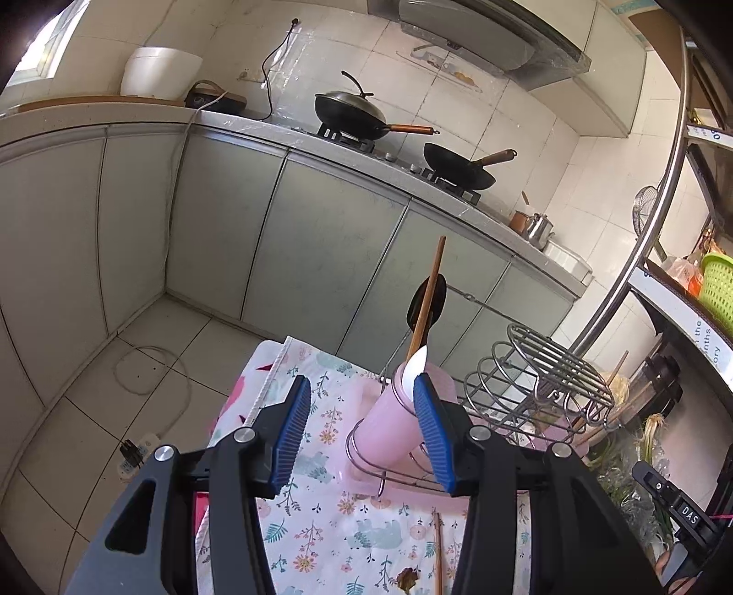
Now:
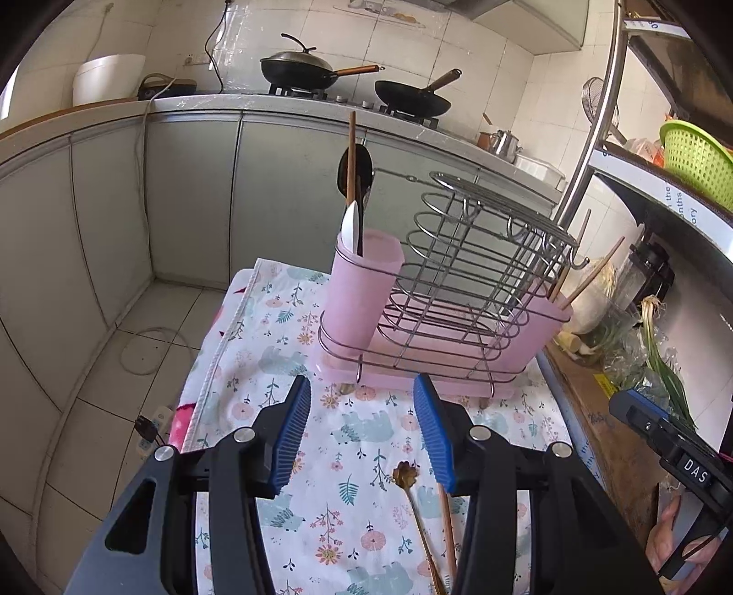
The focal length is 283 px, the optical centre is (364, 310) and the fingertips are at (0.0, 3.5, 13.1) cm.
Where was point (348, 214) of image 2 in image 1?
[415, 356]
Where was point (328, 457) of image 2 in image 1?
[339, 560]
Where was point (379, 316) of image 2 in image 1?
[413, 446]
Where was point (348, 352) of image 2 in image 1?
[374, 469]
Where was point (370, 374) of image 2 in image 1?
[390, 488]
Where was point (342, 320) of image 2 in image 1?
[376, 444]
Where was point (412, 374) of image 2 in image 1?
[429, 491]
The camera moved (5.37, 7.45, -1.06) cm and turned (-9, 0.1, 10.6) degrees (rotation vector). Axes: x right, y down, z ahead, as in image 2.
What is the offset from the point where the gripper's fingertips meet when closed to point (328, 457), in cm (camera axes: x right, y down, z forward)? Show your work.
In image 1: (339, 560)
Lens distortion: too large to triangulate
Depth by eye ≈ 24.9 cm
Right of the camera ≈ -3.5 cm
Down from the camera ≈ 14.4 cm
From the fingertips = (right, down, depth) - fingertips = (-3.5, 14.4, 24.9) - (0.0, 3.5, 13.1) = (-3.5, 10.9, 11.8) cm
Would closing now pinch that exact spot? no
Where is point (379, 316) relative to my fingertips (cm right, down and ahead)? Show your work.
In image 1: (413, 446)
Lens distortion: too large to triangulate
Depth by eye ≈ 27.2 cm
Right of the camera = (x - centre x) × depth / focal length = (379 - 364) × 27.2 / 283 = 1.4 cm
Down from the camera = (y - centre y) × depth / focal length = (316 - 310) × 27.2 / 283 = 0.6 cm
From the fingertips = (right, down, depth) - fingertips = (1.4, 0.6, 27.2) - (0.0, 3.5, 13.1) = (1.4, -2.9, 14.1) cm
Would closing now pinch that exact spot? no
